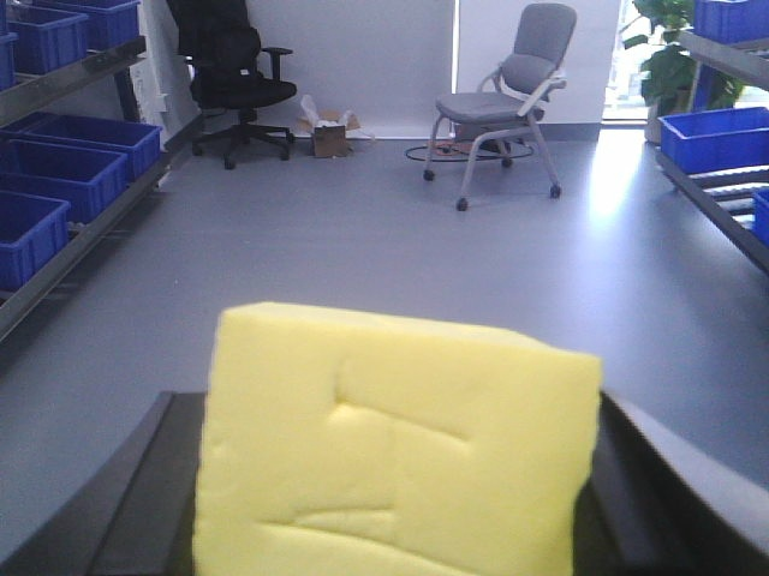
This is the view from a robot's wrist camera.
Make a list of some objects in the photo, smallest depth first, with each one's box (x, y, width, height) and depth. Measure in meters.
blue plastic bin: [0, 191, 70, 99]; 1.865 m
metal shelf rack: [0, 37, 168, 304]; 1.931 m
blue plastic bin: [7, 5, 81, 69]; 2.010 m
metal shelf rack: [656, 31, 113, 243]; 2.316 m
blue plastic bin: [660, 107, 109, 67]; 2.443 m
blue plastic bin: [35, 0, 104, 50]; 2.482 m
blue plastic bin: [0, 139, 126, 84]; 2.488 m
blue plastic bin: [4, 113, 157, 68]; 2.779 m
gray office chair: [423, 4, 154, 207]; 2.841 m
green potted plant: [620, 0, 124, 142]; 3.294 m
black office chair: [190, 26, 107, 143]; 3.319 m
cardboard box: [299, 110, 61, 48]; 3.518 m

